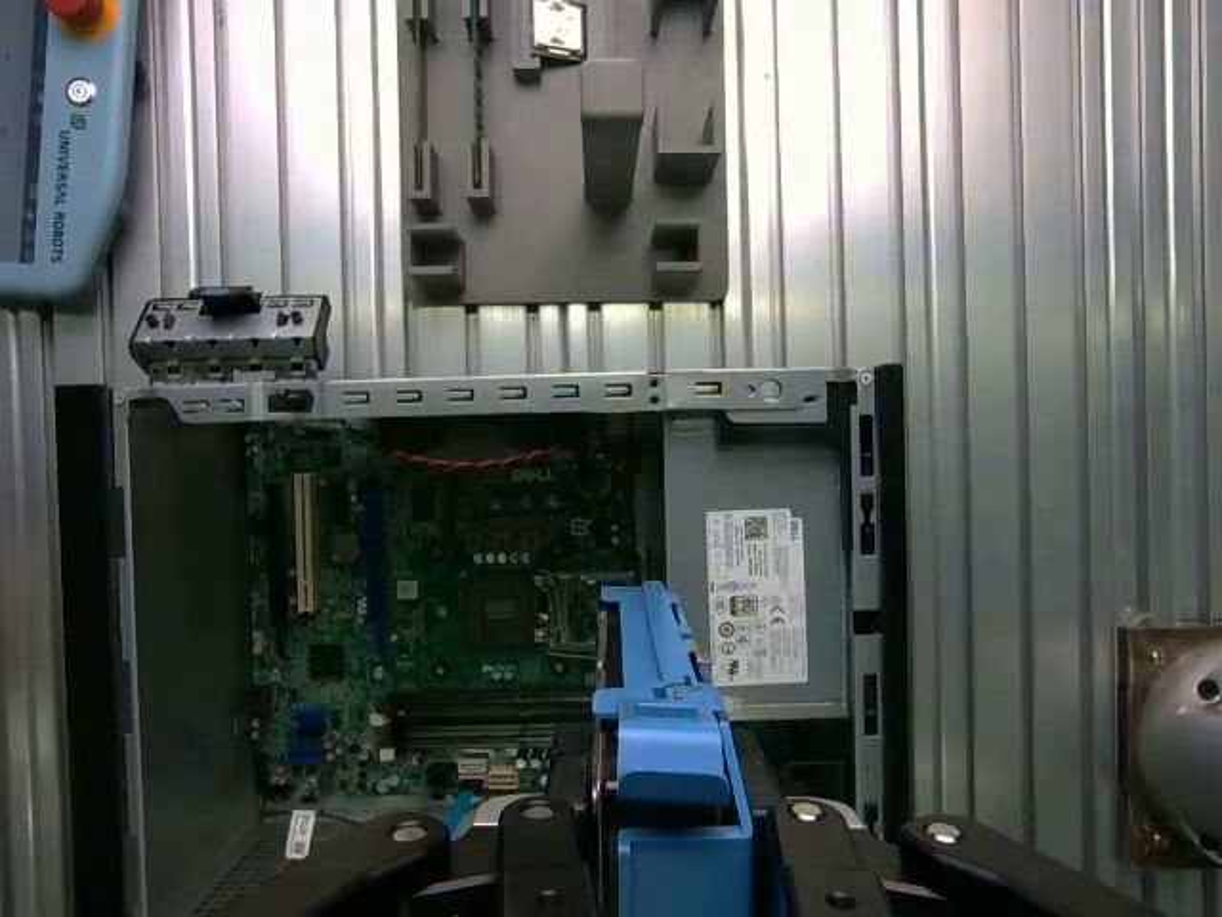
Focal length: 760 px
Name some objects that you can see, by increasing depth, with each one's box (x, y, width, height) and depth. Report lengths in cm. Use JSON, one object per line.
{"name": "metal bracket", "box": [116, 361, 737, 63], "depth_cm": 31.8}
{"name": "metal bracket", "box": [130, 287, 200, 97], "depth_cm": 35.5}
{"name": "green computer motherboard", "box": [246, 424, 396, 380], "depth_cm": 47.3}

